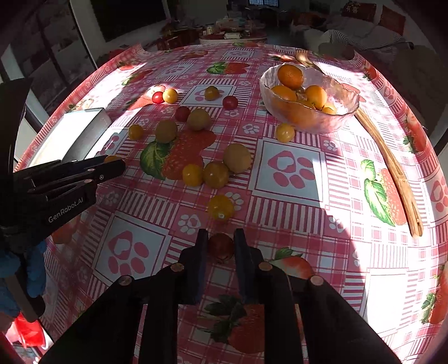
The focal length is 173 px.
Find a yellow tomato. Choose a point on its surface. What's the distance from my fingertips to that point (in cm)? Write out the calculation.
Where the fingertips would meet: at (221, 238), depth ~ 12.9 cm
Yellow tomato: at (221, 208), depth ~ 13.1 cm
Ahead = object depth - fingertip depth = 13.1 - 12.9 = 0.2 cm
Right of the fingertips ~ 0.0 cm
Down from the fingertips ~ -2.4 cm
Straight-line distance = sqrt(ahead**2 + right**2 + down**2) = sqrt(0.2**2 + 0.0**2 + (-2.4)**2) = 2.4 cm
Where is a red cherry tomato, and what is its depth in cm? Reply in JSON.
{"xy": [221, 246], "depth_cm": 11.3}
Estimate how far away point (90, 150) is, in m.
0.215
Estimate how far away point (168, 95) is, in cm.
22.3
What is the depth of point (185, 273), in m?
0.070
